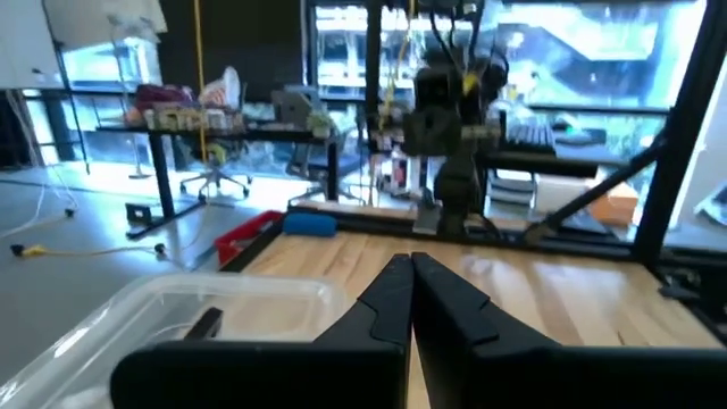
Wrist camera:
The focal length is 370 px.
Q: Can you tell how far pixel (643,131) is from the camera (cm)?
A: Looks like 313.8 cm.
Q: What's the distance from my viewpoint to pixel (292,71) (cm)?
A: 375.6 cm.
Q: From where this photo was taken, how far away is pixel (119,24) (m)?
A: Close to 3.966 m.
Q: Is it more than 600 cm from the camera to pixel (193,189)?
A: nope
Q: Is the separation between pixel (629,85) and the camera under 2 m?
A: nope
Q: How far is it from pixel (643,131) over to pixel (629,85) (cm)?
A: It comes to 49.2 cm.
